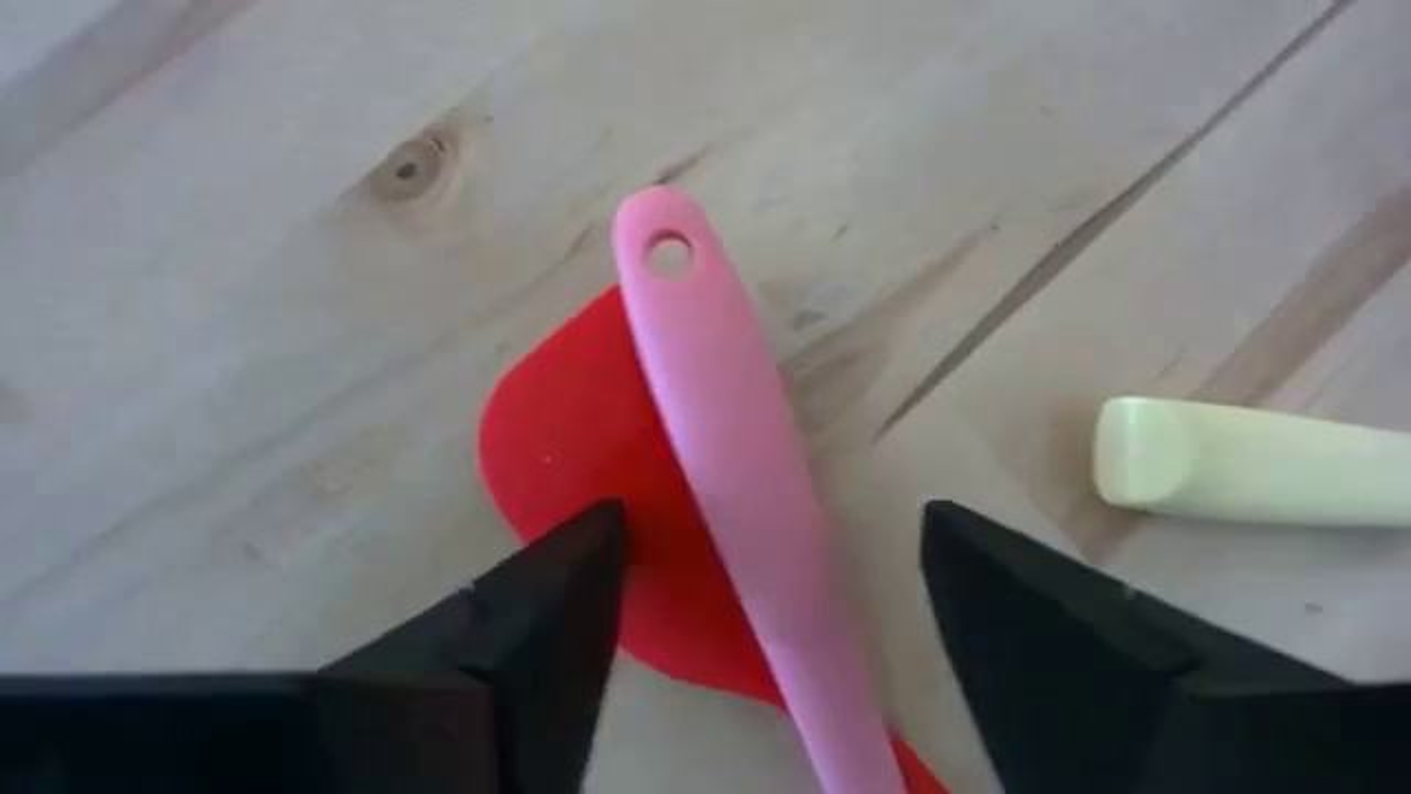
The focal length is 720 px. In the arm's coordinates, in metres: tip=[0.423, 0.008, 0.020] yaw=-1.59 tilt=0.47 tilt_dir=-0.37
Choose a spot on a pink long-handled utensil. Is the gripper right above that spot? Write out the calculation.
Pink long-handled utensil: at (728, 477)
Spot straight below the gripper: (777, 528)
Error right in the image ≈ -0.011 m
Error up in the image ≈ 0.008 m
Image right, in the arm's axes = (cos(yaw), sin(yaw)) = (cos(-1.59), sin(-1.59)) = (-0.019, -1.000)
Image up, in the arm's axes = (-sin(yaw), cos(yaw)) = (1.000, -0.019)
Move = error right · image right + error up · image up = -0.011 · (-0.019, -1.000) + 0.008 · (1.000, -0.019) = (0.008, 0.011) m
Goal = tip + move = (0.423, 0.008) + (0.008, 0.011) = (0.431, 0.019) m
Distance to move = √(0.008² + 0.011²) = 0.014 m
Lined up (within 0.02 m)? 0.014 < 0.02, so yes
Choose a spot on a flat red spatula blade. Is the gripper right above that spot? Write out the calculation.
Flat red spatula blade: at (561, 497)
Spot straight below the gripper: (777, 528)
Error right in the image ≈ -0.032 m
Error up in the image ≈ 0.005 m
Image right, in the arm's axes = (cos(yaw), sin(yaw)) = (cos(-1.59), sin(-1.59)) = (-0.019, -1.000)
Image up, in the arm's axes = (-sin(yaw), cos(yaw)) = (1.000, -0.019)
Move = error right · image right + error up · image up = -0.032 · (-0.019, -1.000) + 0.005 · (1.000, -0.019) = (0.006, 0.032) m
Goal = tip + move = (0.423, 0.008) + (0.006, 0.032) = (0.429, 0.040) m
Distance to move = √(0.006² + 0.032²) = 0.033 m
Lined up (within 0.02 m)? 0.033 ≥ 0.02, so no
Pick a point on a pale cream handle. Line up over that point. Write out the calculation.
Pale cream handle: at (1257, 459)
Spot straight below the gripper: (777, 528)
Error right in the image ≈ 0.077 m
Error up in the image ≈ 0.010 m
Image right, in the arm's axes = (cos(yaw), sin(yaw)) = (cos(-1.59), sin(-1.59)) = (-0.019, -1.000)
Image up, in the arm's axes = (-sin(yaw), cos(yaw)) = (1.000, -0.019)
Move = error right · image right + error up · image up = 0.077 · (-0.019, -1.000) + 0.010 · (1.000, -0.019) = (0.009, -0.077) m
Goal = tip + move = (0.423, 0.008) + (0.009, -0.077) = (0.432, -0.069) m
Distance to move = √(0.009² + (-0.077)²) = 0.078 m
Lined up to begin with (within 0.02 m)? 0.078 ≥ 0.02, so no
